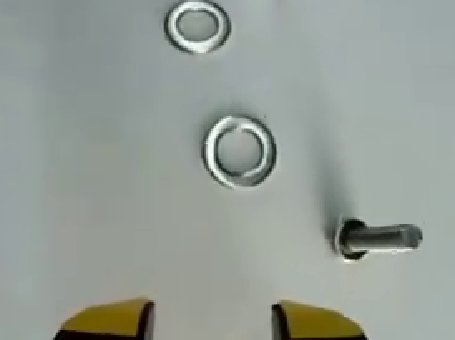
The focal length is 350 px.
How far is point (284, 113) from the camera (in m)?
0.17
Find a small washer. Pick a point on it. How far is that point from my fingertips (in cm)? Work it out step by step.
Where the fingertips would meet: pixel (208, 311), depth ~ 12.5 cm
Small washer: pixel (193, 45), depth ~ 17.8 cm
Forward = object depth - fingertip depth = 17.8 - 12.5 = 5.3 cm
Right of the fingertips ~ -0.6 cm
Down from the fingertips ~ -11.7 cm
Total distance = sqrt(forward**2 + right**2 + down**2) = sqrt(5.3**2 + (-0.6)**2 + (-11.7)**2) = 12.9 cm
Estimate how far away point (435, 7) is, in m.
0.19
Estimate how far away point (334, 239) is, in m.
0.15
